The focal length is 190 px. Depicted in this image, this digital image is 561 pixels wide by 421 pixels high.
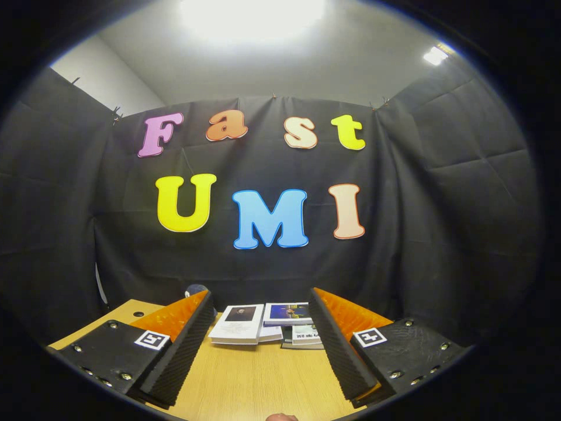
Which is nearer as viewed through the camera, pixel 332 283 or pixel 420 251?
pixel 420 251

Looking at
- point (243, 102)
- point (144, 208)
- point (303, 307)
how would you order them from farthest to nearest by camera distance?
1. point (243, 102)
2. point (144, 208)
3. point (303, 307)

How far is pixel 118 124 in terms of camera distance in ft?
2.88

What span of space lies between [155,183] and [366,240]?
1195mm

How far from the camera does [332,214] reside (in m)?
0.96

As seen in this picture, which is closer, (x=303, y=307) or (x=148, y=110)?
(x=303, y=307)

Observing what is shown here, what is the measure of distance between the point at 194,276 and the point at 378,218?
1.02 metres

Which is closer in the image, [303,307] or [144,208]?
[303,307]

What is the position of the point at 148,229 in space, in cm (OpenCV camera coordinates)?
(-69.1, 11.0, 83.6)

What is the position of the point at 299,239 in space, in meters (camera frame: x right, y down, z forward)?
(0.094, 0.161, 0.925)

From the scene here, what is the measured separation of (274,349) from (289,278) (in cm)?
43.4

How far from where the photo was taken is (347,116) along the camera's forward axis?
3.469ft

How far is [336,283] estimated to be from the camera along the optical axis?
0.91 meters

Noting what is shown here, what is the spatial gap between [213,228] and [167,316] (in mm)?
835

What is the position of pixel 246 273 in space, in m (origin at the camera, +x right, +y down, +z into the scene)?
(-0.159, 0.350, 0.876)

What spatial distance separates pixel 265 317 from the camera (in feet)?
1.98

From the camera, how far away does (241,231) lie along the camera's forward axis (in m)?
0.90

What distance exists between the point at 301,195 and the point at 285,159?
232mm

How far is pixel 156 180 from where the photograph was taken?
0.88 metres

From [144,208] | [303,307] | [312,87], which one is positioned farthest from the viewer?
[312,87]

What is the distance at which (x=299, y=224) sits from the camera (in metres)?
0.94

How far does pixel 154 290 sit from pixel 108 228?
51.3cm

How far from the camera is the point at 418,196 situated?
791mm
